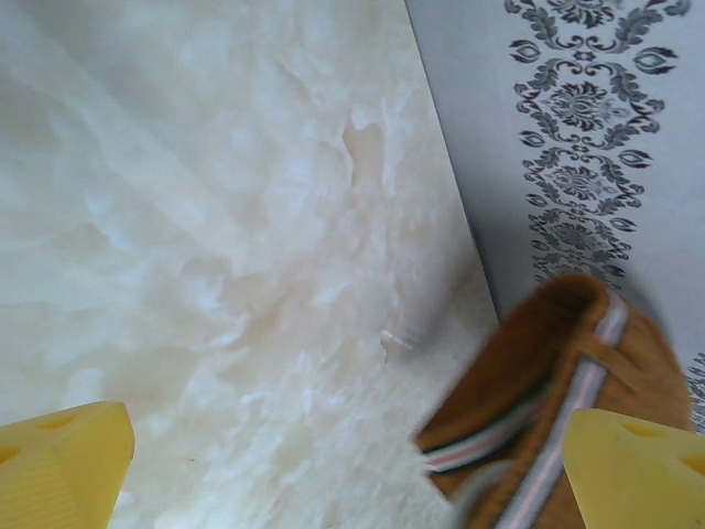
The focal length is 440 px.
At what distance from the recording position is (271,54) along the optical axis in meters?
0.159

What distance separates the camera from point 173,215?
15.7 centimetres

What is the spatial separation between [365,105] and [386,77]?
1.8 cm

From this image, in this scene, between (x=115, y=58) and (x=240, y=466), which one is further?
(x=240, y=466)

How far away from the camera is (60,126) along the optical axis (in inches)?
4.76

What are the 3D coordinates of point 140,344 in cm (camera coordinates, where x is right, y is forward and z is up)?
(-7.9, 16.7, -3.0)

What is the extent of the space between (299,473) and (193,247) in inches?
7.78

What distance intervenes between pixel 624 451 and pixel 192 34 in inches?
6.18

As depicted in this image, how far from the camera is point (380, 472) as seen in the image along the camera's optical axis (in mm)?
404

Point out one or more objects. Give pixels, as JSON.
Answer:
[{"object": "pale striped waistband", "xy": [573, 408]}]

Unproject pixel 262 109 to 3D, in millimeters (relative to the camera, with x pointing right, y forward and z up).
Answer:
(-32, 166, 61)

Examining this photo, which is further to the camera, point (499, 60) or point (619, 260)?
point (619, 260)

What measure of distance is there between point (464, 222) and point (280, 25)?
0.692ft

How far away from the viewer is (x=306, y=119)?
7.20 inches

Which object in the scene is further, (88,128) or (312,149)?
(312,149)

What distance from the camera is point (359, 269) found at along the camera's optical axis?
25.3cm

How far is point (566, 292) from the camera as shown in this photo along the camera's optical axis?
289mm

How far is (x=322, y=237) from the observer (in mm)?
219
